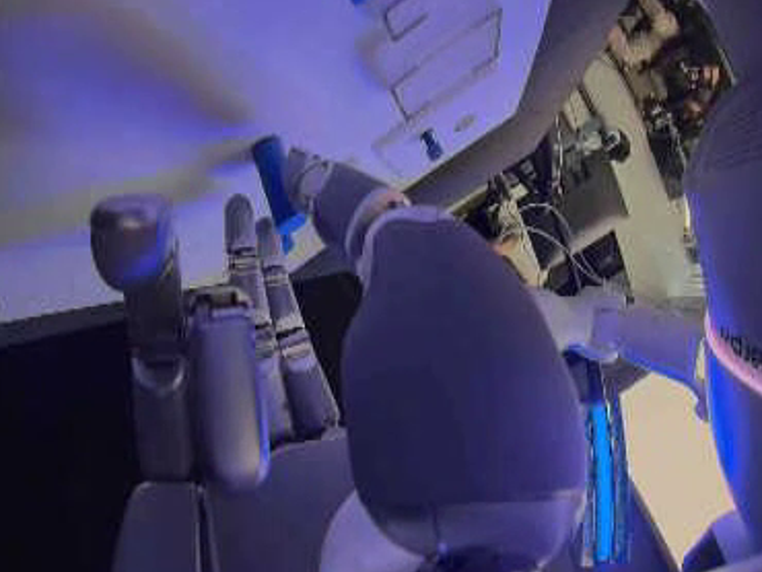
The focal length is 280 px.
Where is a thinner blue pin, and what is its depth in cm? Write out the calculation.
Pixel: (270, 157)
Edges: (264, 138), (293, 232)
Apparent span = √((293 - 264)² + (232 - 138)²) = 98 px
Actual span ≈ 4.2 cm
Distance = focal length · actual span / apparent span = 280 · 4.2 / 98 = 12.0 cm
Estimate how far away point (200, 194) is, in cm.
15.0
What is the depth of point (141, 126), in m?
0.087
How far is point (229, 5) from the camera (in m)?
0.071
